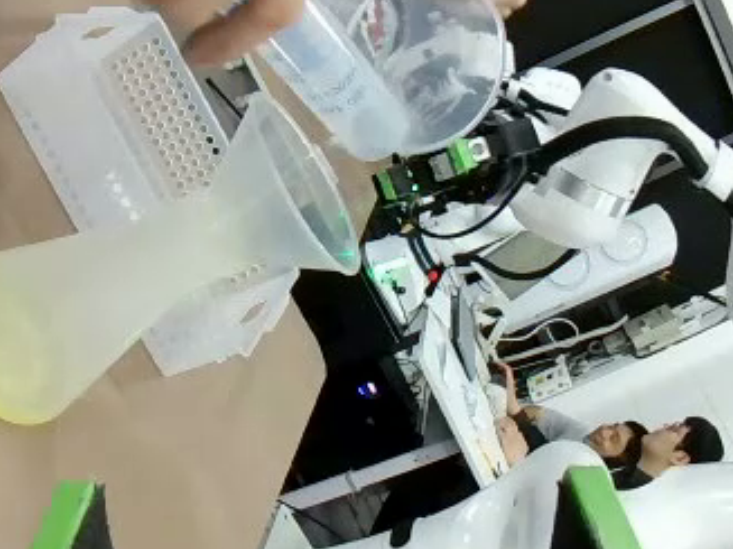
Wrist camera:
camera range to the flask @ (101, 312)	40 cm.
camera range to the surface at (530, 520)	80 cm.
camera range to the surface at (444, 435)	212 cm.
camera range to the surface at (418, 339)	198 cm.
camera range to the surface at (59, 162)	57 cm.
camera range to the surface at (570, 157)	73 cm.
